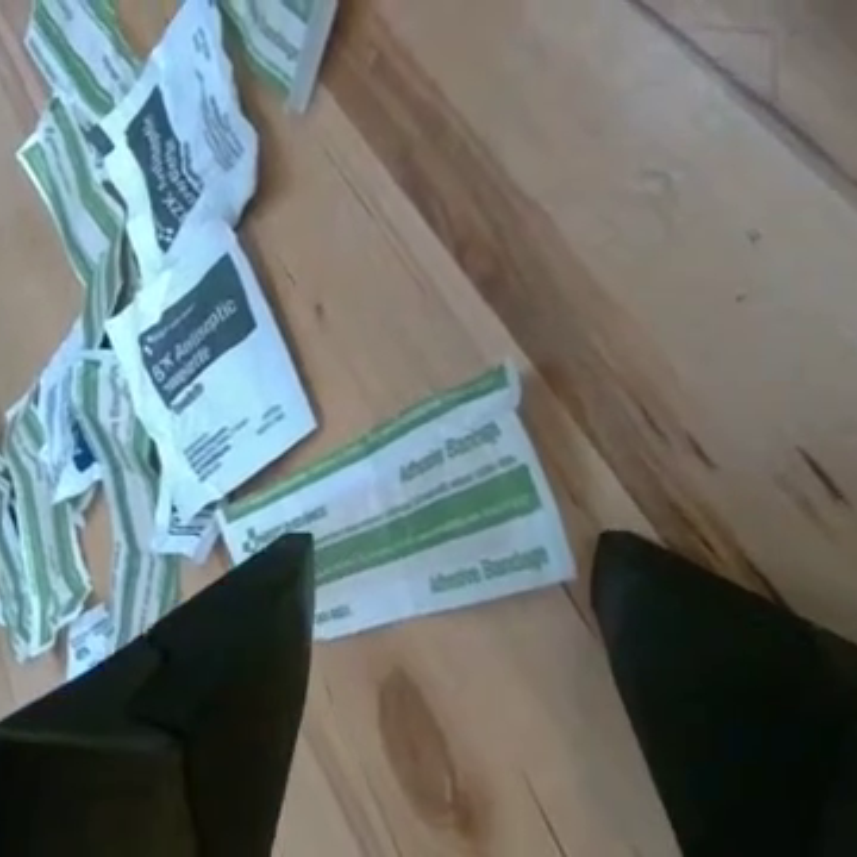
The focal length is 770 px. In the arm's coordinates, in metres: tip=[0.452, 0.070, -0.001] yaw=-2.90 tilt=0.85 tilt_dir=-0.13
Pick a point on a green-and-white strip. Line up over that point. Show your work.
Green-and-white strip: pixel (405, 505)
Spot straight below the gripper: (520, 547)
Gap right in the picture ≈ -0.024 m
Gap up in the picture ≈ 0.004 m
Picture right, in the arm's axes = (cos(yaw), sin(yaw)) = (cos(-2.90), sin(-2.90)) = (-0.971, -0.239)
Picture up, in the arm's axes = (-sin(yaw), cos(yaw)) = (0.239, -0.971)
Move = gap right × picture right + gap up × picture up = -0.024 × (-0.971, -0.239) + 0.004 × (0.239, -0.971) = (0.024, 0.002) m
Target = tip + move = (0.452, 0.070) + (0.024, 0.002) = (0.476, 0.072) m
Distance to move = √(0.024² + 0.002²) = 0.024 m
Lined up already (within 0.02 m)? 0.024 ≥ 0.02, so no
